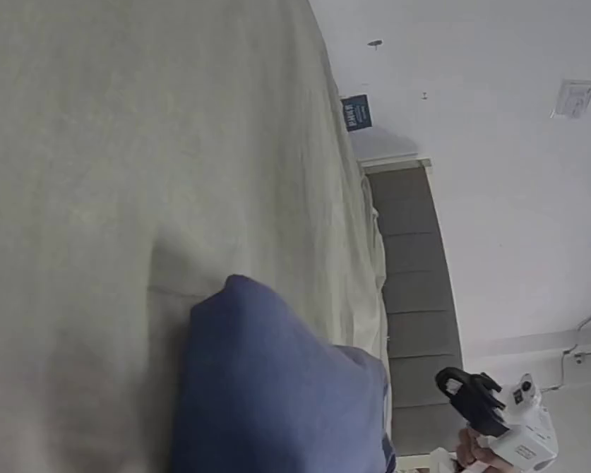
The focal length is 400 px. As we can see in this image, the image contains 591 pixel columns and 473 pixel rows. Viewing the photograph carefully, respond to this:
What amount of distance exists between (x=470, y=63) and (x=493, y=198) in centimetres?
94.5

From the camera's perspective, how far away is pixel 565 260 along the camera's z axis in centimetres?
265.1

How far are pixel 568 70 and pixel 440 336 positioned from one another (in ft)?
3.698

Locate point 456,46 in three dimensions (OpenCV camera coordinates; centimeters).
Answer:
(53.2, -66.6, 121.9)

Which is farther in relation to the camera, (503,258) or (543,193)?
(503,258)

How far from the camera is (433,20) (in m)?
1.133

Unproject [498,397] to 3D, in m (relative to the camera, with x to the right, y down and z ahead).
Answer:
(0.280, 0.203, 0.469)

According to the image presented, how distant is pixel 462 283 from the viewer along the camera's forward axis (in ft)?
9.988

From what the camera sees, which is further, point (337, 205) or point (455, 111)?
point (455, 111)

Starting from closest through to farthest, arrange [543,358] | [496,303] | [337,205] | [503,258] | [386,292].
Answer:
1. [337,205]
2. [386,292]
3. [503,258]
4. [496,303]
5. [543,358]

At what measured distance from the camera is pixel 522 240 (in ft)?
7.875

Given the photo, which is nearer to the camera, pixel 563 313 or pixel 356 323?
pixel 356 323

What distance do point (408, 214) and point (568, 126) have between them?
2.862ft

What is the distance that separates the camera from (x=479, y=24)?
3.699ft

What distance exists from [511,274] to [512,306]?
87.9 cm

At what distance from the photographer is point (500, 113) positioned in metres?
1.479

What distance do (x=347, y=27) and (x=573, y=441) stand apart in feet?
19.577

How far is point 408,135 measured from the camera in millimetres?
1621

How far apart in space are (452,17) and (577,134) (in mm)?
892

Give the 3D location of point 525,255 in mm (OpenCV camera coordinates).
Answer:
(1634, 57, 2583)

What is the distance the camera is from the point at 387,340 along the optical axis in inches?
50.78

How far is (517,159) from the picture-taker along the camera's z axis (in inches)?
67.72

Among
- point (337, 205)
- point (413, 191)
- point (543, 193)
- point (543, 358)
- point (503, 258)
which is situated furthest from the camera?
point (543, 358)
